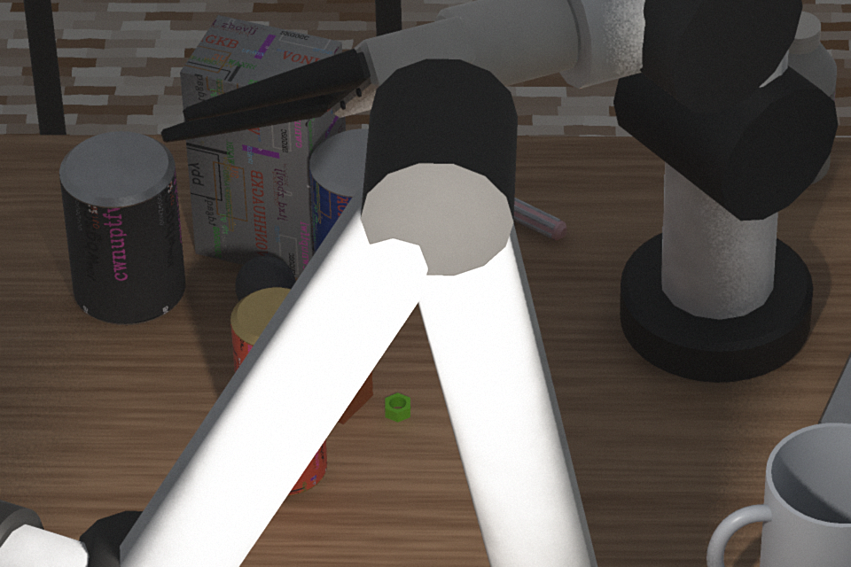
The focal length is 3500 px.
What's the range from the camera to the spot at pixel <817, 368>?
2.24 m
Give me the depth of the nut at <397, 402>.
2.22 m
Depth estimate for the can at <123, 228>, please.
2.22 m
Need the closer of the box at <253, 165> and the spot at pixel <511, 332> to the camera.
the spot at pixel <511, 332>
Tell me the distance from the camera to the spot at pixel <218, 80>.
2.22 m
